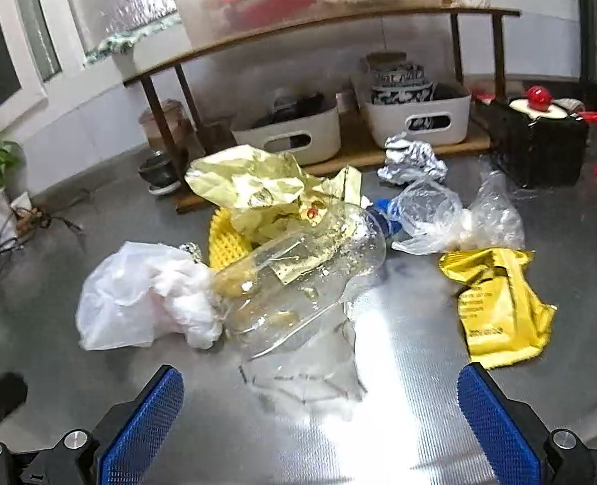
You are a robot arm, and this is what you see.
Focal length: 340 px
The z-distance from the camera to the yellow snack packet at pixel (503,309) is 18.5 centimetres.
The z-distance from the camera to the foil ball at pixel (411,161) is 33.5 centimetres.
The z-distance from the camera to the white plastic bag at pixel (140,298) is 22.5 centimetres.
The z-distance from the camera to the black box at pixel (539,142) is 28.0 centimetres.
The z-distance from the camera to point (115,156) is 62.9 centimetres.
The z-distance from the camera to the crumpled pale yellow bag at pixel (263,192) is 25.3 centimetres.
